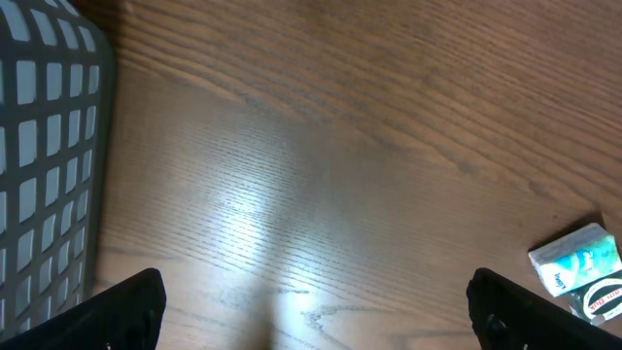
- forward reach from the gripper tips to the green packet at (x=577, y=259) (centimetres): 18.3
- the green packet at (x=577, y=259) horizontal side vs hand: right
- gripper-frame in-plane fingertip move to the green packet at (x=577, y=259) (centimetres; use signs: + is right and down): (27.6, 14.8)
